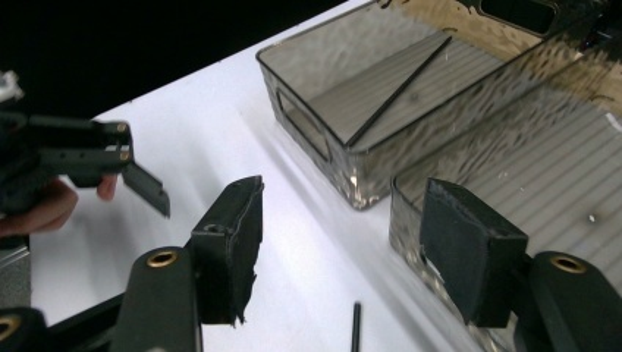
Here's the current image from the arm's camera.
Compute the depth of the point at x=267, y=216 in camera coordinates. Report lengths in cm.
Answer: The camera is 27.4 cm from the point at x=267, y=216.
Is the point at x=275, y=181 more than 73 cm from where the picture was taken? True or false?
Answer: False
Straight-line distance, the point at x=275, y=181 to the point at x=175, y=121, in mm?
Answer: approx 162 mm
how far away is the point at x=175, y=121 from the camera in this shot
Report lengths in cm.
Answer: Depth: 37.2 cm.
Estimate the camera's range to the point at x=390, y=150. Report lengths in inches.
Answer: Maybe 8.5 in.
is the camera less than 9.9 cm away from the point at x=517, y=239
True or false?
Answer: True
